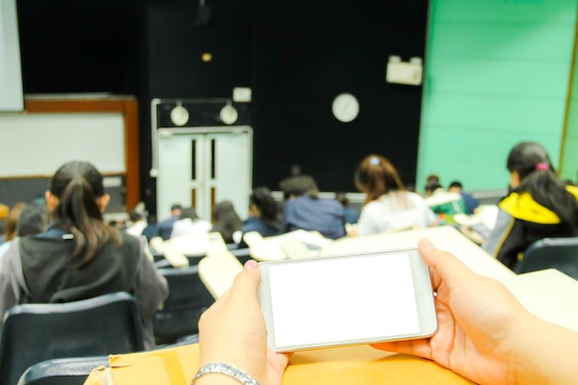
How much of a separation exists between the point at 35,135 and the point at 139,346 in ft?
22.1

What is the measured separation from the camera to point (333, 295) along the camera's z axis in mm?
744

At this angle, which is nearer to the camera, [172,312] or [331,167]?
[172,312]

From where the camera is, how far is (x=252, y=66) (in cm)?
827

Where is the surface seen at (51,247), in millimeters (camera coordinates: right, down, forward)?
(-810, 189, 2189)

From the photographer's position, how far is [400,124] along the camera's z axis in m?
8.20

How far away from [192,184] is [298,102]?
172cm

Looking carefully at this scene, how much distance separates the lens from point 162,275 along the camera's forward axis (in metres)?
2.75

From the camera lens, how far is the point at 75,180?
2.30m

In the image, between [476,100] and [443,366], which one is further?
[476,100]

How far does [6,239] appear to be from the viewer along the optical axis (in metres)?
3.64

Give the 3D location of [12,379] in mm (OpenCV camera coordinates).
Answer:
(-834, 566, 1939)

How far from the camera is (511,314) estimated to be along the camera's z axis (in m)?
0.71

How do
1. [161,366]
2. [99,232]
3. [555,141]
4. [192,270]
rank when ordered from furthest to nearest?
[555,141], [192,270], [99,232], [161,366]

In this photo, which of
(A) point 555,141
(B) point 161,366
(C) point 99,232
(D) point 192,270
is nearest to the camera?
(B) point 161,366

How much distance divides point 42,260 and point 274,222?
260cm

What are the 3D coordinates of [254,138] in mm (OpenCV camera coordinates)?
(-448, -693, 8320)

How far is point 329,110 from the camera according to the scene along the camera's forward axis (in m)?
8.22

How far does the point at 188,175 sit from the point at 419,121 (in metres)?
3.03

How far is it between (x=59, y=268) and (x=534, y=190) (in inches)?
74.7

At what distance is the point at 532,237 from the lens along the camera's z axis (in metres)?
2.71

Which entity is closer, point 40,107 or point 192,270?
point 192,270

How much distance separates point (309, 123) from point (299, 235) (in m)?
5.10
